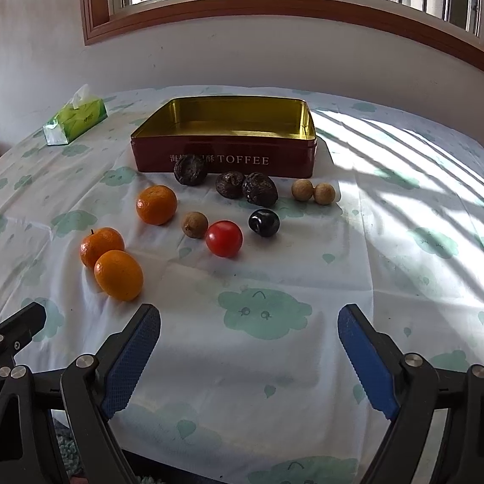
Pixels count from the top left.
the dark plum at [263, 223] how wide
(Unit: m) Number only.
0.028
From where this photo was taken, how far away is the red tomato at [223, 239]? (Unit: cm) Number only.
20.6
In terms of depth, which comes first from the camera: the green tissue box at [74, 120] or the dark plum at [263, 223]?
dark plum
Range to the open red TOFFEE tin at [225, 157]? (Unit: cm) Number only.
29.6
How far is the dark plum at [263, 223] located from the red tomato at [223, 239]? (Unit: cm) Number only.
4.1
